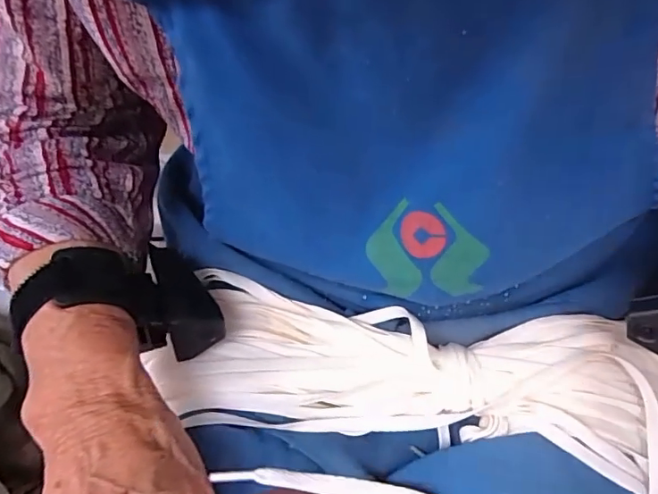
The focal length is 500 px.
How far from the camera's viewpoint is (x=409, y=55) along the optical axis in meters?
0.20

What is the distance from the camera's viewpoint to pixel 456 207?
238 millimetres

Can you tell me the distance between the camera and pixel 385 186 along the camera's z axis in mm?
250

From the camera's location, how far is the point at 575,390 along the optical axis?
275mm

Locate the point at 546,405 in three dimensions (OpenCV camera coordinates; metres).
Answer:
(0.125, 0.090, 0.274)

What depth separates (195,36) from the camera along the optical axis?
221mm

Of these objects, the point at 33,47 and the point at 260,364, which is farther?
the point at 260,364

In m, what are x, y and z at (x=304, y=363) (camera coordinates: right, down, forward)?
(-0.013, 0.070, 0.309)

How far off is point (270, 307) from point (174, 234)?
0.398ft

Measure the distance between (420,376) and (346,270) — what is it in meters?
0.08

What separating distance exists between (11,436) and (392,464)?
466 millimetres

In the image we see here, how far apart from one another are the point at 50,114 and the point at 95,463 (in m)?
0.19

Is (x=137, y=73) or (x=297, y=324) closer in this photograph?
(x=137, y=73)

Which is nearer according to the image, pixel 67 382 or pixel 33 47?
pixel 67 382

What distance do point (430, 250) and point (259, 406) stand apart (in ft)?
0.45

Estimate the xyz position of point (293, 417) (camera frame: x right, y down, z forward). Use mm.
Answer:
(-19, 99, 295)

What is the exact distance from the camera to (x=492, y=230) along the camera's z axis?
23.7 cm

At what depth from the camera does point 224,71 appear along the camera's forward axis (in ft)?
0.75

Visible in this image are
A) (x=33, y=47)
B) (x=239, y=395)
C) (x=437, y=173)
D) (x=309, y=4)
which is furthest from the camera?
(x=239, y=395)

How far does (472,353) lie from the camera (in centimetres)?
29.6

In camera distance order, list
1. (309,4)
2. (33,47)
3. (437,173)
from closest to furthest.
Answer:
1. (309,4)
2. (437,173)
3. (33,47)

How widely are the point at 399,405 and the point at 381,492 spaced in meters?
0.10

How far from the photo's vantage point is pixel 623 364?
0.910 ft
